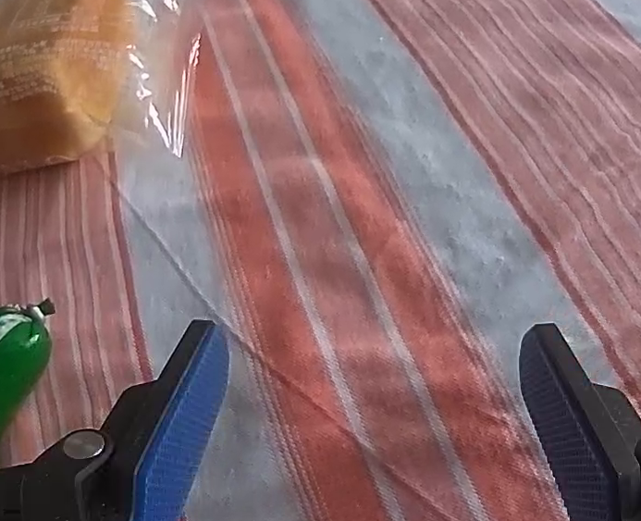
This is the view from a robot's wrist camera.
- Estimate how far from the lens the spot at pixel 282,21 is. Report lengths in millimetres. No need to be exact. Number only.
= 207
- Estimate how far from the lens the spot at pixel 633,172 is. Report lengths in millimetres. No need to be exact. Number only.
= 151
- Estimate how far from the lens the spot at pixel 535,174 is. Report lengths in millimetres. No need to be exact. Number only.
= 157
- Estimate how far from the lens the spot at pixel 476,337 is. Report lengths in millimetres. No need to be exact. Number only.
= 136
